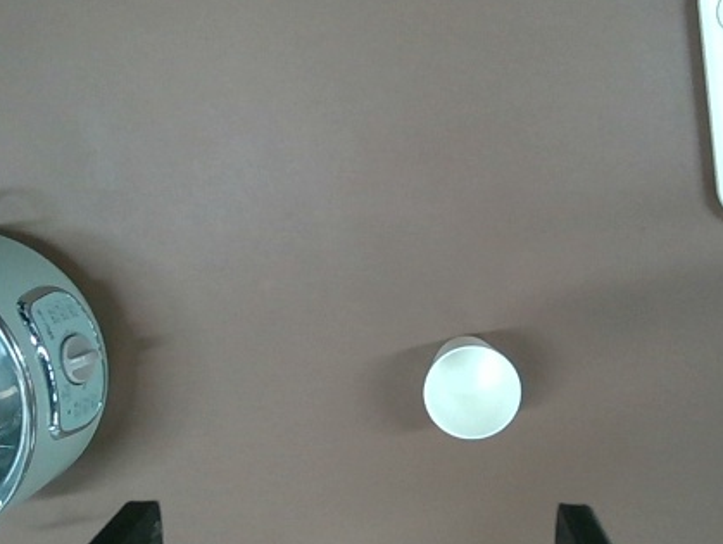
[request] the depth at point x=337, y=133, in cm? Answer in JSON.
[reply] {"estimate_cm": 59.3}
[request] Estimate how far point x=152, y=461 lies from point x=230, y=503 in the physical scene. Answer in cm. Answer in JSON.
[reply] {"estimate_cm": 8.4}
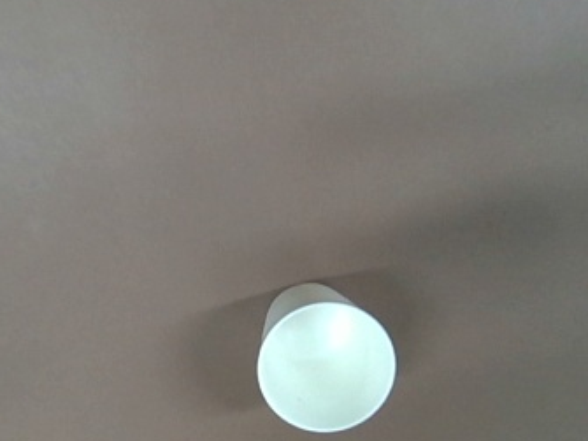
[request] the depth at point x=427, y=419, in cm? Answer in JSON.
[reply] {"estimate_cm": 48.8}
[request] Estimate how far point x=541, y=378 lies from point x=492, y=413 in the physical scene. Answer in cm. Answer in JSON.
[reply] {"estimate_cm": 4.1}
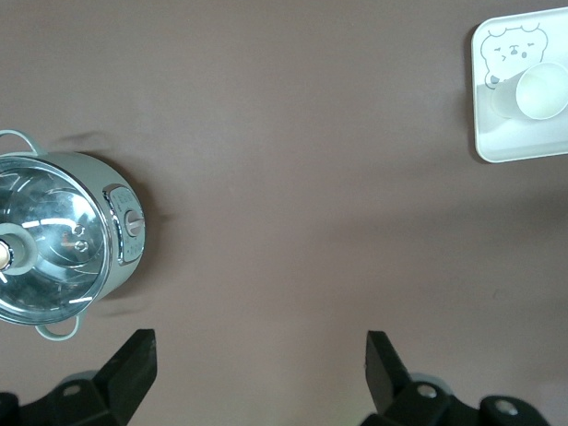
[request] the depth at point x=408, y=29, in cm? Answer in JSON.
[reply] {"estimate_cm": 56.0}
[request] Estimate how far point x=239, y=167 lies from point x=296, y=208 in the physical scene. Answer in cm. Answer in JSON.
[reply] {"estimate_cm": 11.9}
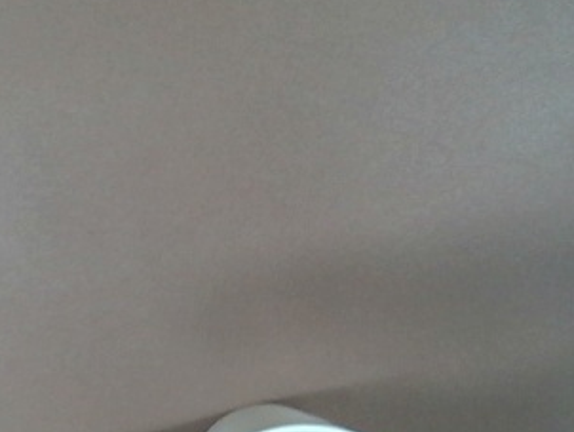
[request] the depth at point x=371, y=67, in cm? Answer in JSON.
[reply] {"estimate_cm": 28.8}
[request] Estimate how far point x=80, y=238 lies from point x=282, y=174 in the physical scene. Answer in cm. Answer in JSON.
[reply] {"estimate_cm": 7.9}
